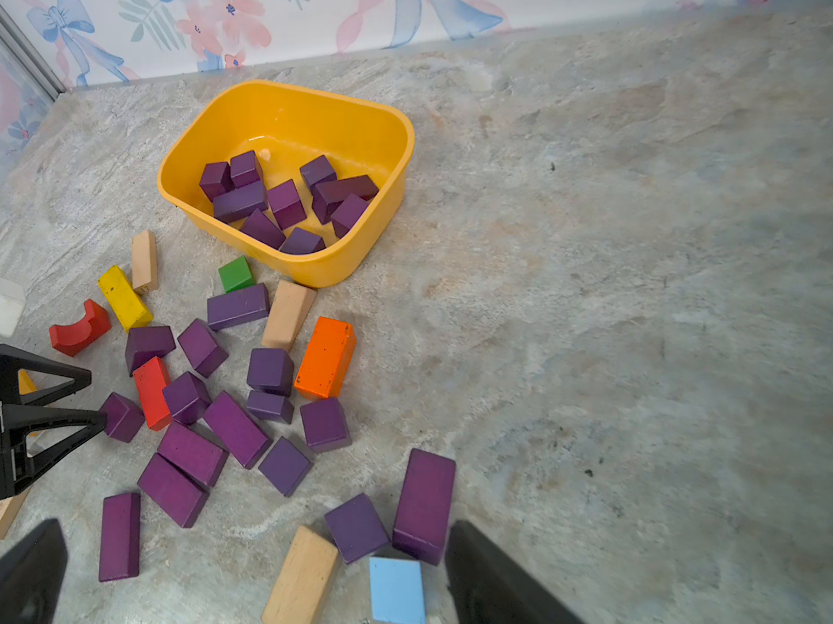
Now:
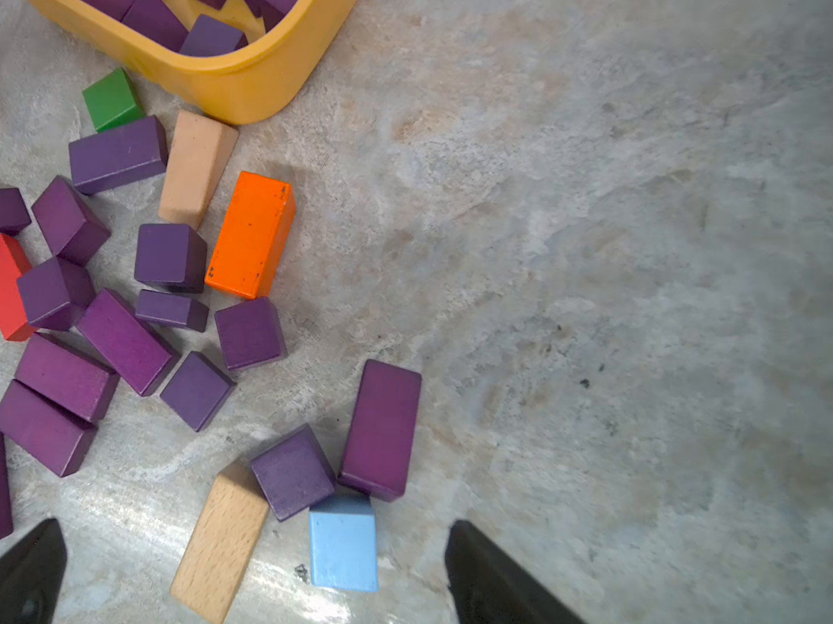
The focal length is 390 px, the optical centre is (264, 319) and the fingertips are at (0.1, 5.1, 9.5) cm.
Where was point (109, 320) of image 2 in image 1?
[225, 412]
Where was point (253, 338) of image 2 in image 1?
[327, 423]
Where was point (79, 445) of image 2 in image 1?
[198, 503]
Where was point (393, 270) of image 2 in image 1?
[428, 383]
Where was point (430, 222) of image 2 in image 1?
[453, 351]
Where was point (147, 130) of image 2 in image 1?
[257, 292]
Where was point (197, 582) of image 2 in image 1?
[282, 610]
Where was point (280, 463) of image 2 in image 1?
[346, 517]
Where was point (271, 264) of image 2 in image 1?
[339, 376]
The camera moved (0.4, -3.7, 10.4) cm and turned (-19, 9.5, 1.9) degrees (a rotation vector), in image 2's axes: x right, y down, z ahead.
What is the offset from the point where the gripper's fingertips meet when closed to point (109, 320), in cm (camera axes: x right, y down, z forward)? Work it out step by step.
Same point in image 1: (225, 412)
Lens distortion: small
Corrected for the turn = (225, 412) rotated by (19, -9.5, -1.9) degrees = (160, 284)
Parallax in x = 160 - 109 = 51 px
Pixels from centre = 160 - 264 = -104 px
Depth = (focal length × move right - pixels from centre × move ahead) / parallax = (390 × 0.4 - (-104) × 10.4) / 51 = (156 - (-1081.6)) / 51 = 1237.6 / 51 = 24.3 cm
Right of the camera = (x - centre x) × depth / focal length = (109 - 264) × 24.3 / 390 = -9.7 cm
Down from the camera = (y - centre y) × depth / focal length = (320 - 319) × 24.3 / 390 = 0.1 cm
Offset = (right, down, depth) - fingertips = (-9.7, 0.1, 24.3) - (0.1, 5.1, 9.5) = (-9.8, -5.0, 14.8) cm
Is that point where the fingertips would close? no
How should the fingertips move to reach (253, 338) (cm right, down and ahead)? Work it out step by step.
Same point in image 1: (327, 423)
Lens distortion: small, but non-square pixels can throw off triangulation
Depth by eye ≈ 20.6 cm
Right of the camera = (x - centre x) × depth / focal length = (253 - 264) × 20.6 / 390 = -0.6 cm
Down from the camera = (y - centre y) × depth / focal length = (338 - 319) × 20.6 / 390 = 1.0 cm
Offset = (right, down, depth) - fingertips = (-0.6, 1.0, 20.6) - (0.1, 5.1, 9.5) = (-0.7, -4.1, 11.1) cm
Is that point where the fingertips would close? no
